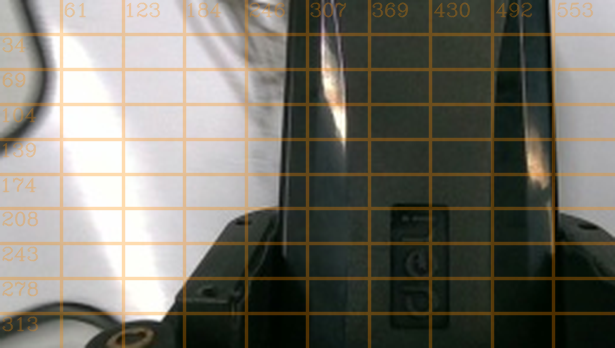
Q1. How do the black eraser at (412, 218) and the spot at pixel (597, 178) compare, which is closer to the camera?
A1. the black eraser at (412, 218)

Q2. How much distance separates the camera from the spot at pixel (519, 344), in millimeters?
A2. about 72 mm

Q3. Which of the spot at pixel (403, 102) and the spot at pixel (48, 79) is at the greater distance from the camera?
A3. the spot at pixel (48, 79)

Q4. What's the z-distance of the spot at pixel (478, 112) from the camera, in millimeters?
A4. about 80 mm

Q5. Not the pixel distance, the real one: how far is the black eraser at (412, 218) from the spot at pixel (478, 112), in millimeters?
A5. about 20 mm

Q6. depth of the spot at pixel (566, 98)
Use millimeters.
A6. about 121 mm

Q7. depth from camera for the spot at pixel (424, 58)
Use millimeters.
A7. about 83 mm

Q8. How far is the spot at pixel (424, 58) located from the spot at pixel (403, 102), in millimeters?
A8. about 8 mm

